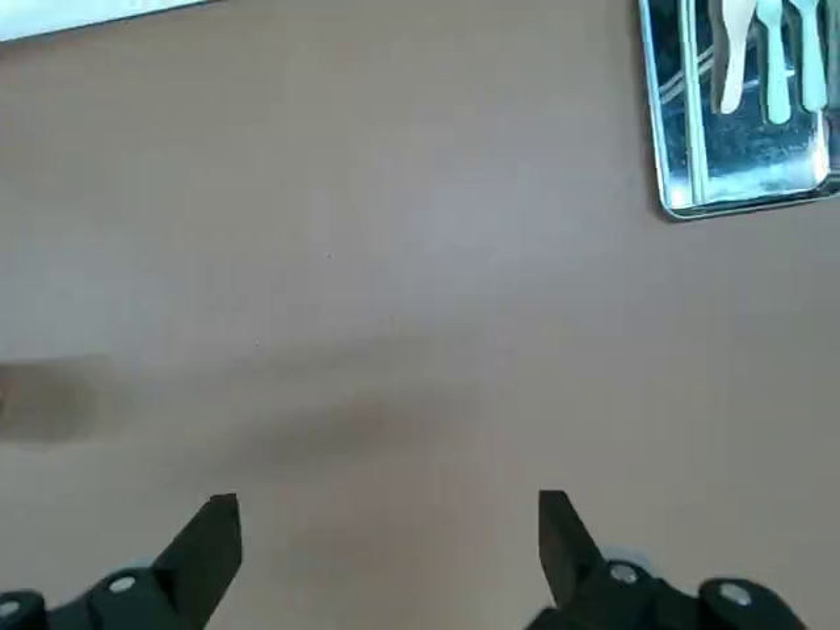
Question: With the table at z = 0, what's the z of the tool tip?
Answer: About 42.6 centimeters

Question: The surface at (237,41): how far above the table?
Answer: About 0.0 centimeters

